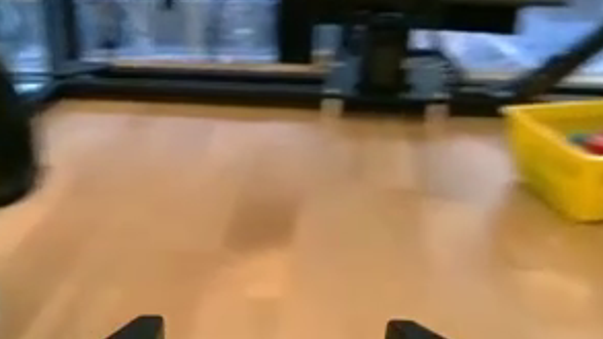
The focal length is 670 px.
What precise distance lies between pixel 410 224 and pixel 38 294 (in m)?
0.268

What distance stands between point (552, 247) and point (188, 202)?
265 mm

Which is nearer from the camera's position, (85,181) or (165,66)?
(85,181)

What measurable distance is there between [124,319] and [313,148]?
0.987 ft

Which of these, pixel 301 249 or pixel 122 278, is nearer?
pixel 122 278

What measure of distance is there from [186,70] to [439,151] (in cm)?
33.0

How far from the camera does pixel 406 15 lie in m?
0.699

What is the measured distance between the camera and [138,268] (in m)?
0.428

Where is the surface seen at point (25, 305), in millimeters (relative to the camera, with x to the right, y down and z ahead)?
(-167, 82, 381)

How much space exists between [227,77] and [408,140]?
0.241m

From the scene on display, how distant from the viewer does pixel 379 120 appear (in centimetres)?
71.2

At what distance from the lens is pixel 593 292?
429 millimetres

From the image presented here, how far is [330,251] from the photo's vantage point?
1.512ft

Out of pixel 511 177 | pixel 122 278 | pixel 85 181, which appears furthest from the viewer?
pixel 511 177

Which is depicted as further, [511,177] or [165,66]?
[165,66]

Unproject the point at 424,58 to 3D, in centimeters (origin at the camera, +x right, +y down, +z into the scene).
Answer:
(13.8, -12.6, 81.1)

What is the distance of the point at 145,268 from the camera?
0.428 metres

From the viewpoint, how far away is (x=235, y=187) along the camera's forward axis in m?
0.546

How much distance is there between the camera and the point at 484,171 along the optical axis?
600mm

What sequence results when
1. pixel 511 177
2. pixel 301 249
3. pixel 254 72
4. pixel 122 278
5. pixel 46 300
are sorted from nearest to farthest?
pixel 46 300, pixel 122 278, pixel 301 249, pixel 511 177, pixel 254 72

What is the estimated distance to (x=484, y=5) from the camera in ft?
3.347

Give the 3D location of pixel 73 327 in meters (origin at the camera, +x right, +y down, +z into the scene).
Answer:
(-0.132, 0.091, 0.365)

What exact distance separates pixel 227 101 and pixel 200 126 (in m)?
0.077
